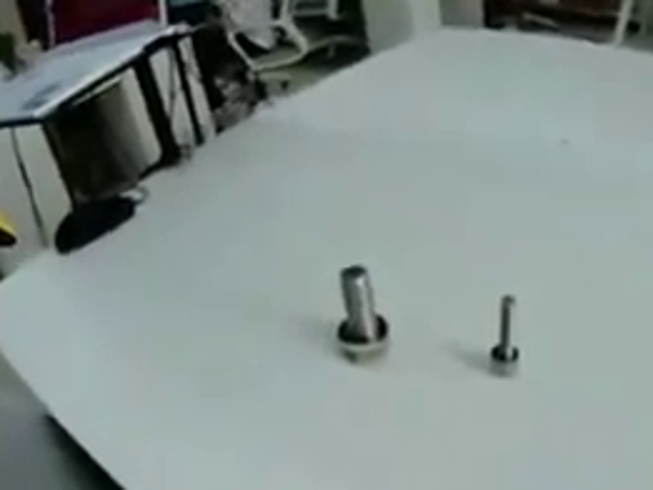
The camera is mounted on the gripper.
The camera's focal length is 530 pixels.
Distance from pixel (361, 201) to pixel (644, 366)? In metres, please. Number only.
0.328

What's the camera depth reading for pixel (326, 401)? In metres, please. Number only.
0.340

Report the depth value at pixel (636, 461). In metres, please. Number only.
0.252

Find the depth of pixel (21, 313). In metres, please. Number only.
0.505

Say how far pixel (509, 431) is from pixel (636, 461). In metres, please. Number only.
0.082

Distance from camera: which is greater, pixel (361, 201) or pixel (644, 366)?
pixel (361, 201)

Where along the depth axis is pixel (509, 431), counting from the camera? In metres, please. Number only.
0.292

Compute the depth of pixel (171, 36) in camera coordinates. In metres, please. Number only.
0.721

